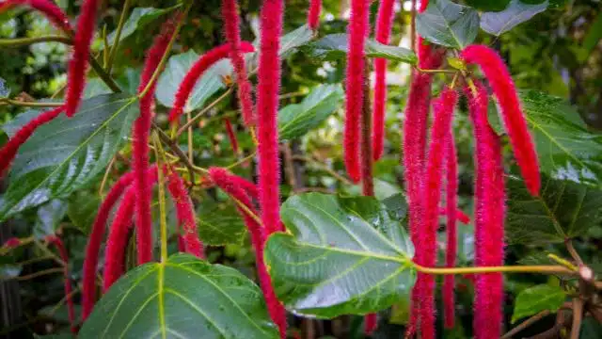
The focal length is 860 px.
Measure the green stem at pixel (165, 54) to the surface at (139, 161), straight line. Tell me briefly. approx 12.1 cm
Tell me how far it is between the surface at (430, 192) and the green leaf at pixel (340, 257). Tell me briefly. roughly 11.1 cm
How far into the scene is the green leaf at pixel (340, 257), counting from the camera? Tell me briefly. Somewhere near 86.1 cm.
